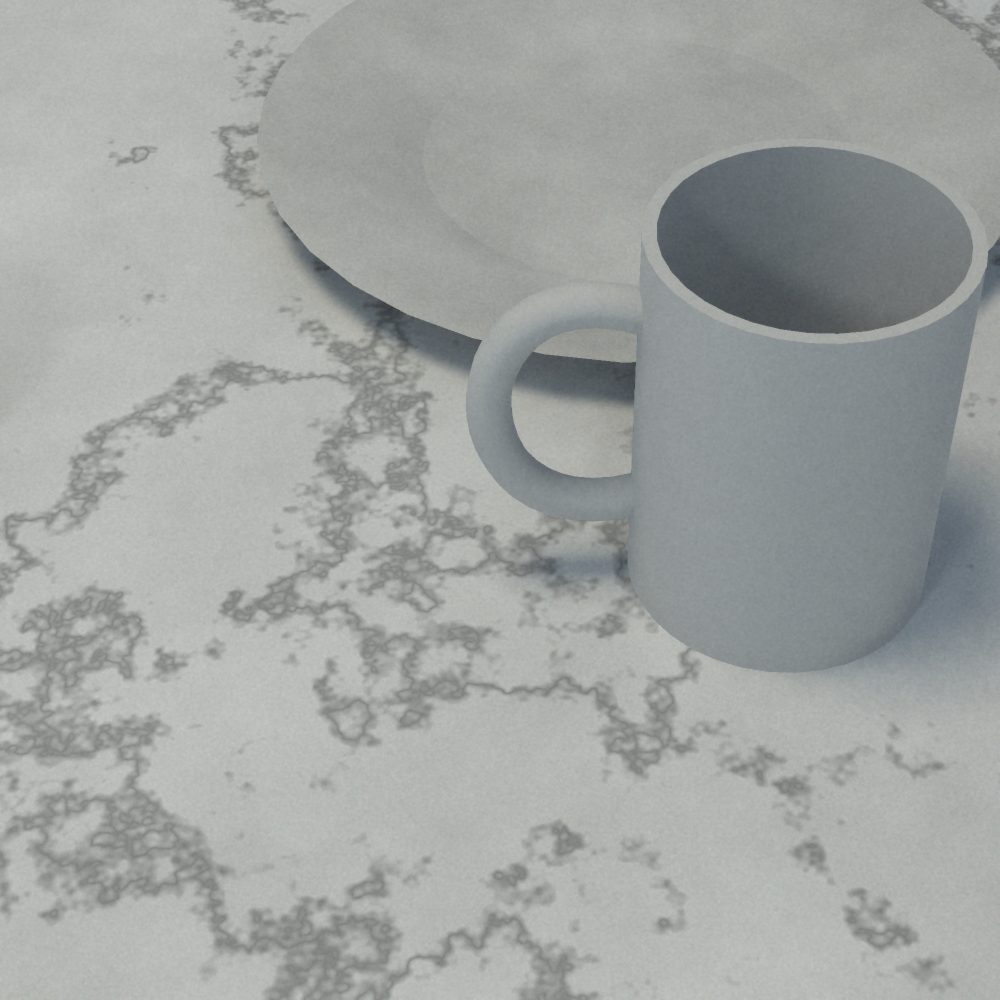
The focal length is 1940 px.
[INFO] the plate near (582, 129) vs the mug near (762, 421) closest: The mug.
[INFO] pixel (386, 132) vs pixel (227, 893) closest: Pixel (227, 893).
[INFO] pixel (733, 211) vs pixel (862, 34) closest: Pixel (733, 211).
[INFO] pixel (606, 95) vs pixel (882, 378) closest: Pixel (882, 378).
